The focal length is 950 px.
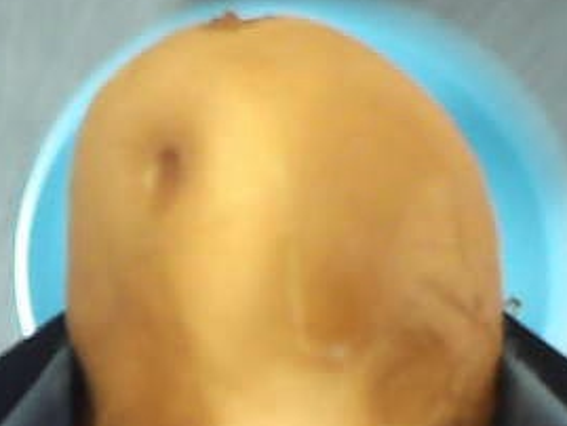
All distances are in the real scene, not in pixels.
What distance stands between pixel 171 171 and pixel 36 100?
0.542 feet

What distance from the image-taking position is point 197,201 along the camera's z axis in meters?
0.10

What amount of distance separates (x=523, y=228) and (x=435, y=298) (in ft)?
0.41

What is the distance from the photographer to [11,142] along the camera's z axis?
0.833 feet

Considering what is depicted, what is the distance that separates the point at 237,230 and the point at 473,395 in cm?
3.6

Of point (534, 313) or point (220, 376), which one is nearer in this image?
point (220, 376)

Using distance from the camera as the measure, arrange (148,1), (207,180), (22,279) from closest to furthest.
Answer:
(207,180) → (22,279) → (148,1)

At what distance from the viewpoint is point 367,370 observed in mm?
98

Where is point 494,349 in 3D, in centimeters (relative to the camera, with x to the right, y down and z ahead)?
(2.5, 1.6, 11.4)

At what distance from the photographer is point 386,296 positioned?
0.10 m

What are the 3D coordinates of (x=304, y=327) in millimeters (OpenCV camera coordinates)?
(2, 11, 95)

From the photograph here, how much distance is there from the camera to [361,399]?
0.321 feet

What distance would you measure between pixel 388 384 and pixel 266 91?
3.3 centimetres

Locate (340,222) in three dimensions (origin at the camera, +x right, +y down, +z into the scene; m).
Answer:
(0.006, 0.001, 0.096)

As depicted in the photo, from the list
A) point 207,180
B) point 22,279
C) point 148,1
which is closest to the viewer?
point 207,180

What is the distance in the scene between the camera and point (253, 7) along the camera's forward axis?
24.9 cm

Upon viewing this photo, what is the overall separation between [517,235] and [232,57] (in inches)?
5.31

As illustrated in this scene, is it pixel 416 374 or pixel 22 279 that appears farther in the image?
pixel 22 279

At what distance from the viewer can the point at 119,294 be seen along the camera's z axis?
10.2 cm

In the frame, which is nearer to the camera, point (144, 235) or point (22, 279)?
point (144, 235)

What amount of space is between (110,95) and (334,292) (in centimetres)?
3.6

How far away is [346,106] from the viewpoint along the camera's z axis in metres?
0.10

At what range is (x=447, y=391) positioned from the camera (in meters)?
0.10
